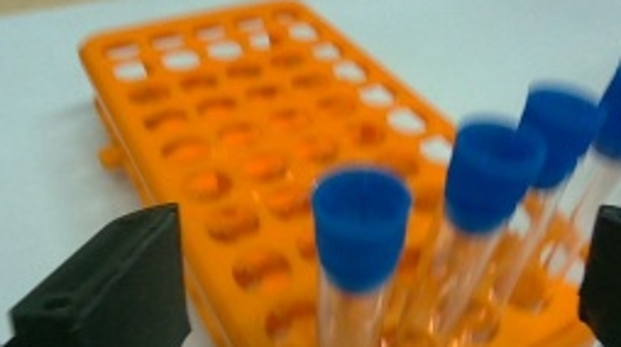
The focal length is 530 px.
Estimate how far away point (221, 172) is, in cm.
19.8
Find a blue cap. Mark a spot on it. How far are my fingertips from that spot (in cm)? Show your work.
Where the fingertips would meet: pixel (380, 253), depth ≈ 11.4 cm
Blue cap: pixel (363, 196), depth ≈ 8.8 cm
Ahead = object depth - fingertip depth = 8.8 - 11.4 = -2.6 cm
Right of the fingertips ≈ -0.5 cm
Down from the fingertips ≈ -1.1 cm
Total distance = √(ahead² + right² + down²) = √((-2.6)² + (-0.5)² + (-1.1)²) = 2.9 cm
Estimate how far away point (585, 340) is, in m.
0.162
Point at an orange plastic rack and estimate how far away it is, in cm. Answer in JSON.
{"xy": [245, 101], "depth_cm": 23.1}
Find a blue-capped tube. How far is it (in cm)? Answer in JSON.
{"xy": [563, 113], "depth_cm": 10.6}
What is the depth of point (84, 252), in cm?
7.8
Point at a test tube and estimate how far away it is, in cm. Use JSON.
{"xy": [497, 152], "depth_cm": 9.7}
